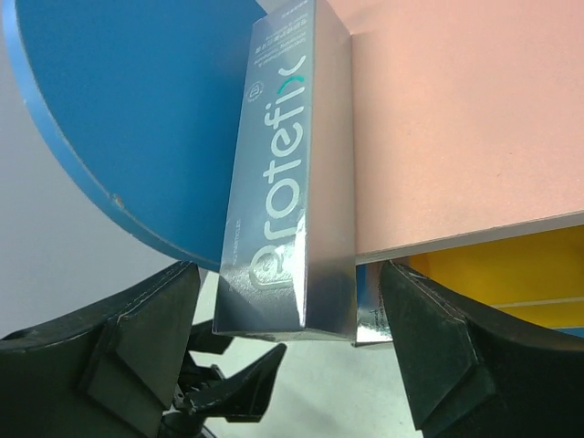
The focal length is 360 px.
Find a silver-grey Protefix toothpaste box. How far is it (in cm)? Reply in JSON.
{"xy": [286, 274], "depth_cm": 13.2}
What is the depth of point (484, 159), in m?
0.137
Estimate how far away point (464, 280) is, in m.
0.246
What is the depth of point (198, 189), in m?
0.170
